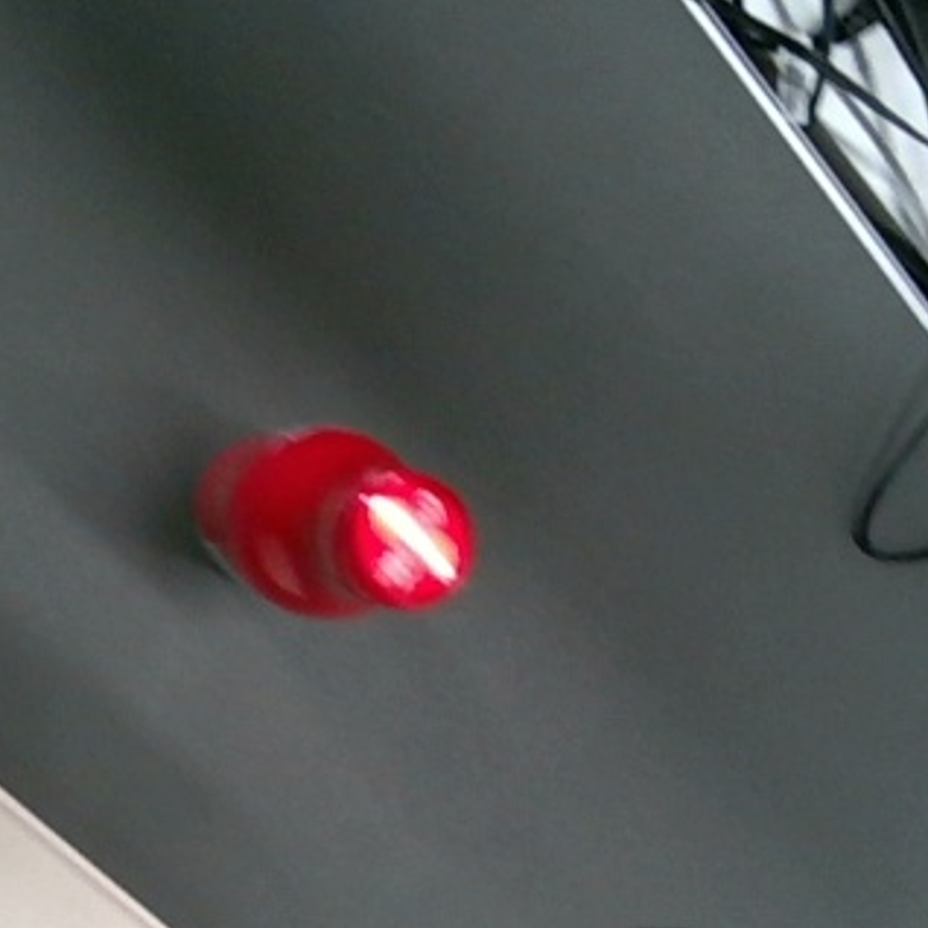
More than 2 inches wide: is that true of the red cap at pixel column 410, row 541?
A. No
B. Yes
-> A. No
what is distance of the bottle at pixel column 319, row 517 to the camera
A. 10 inches
B. 6 inches
C. 4 inches
-> A. 10 inches
What distance is the red cap at pixel column 410, row 541 from the camera at?
A. 9 inches
B. 18 inches
-> A. 9 inches
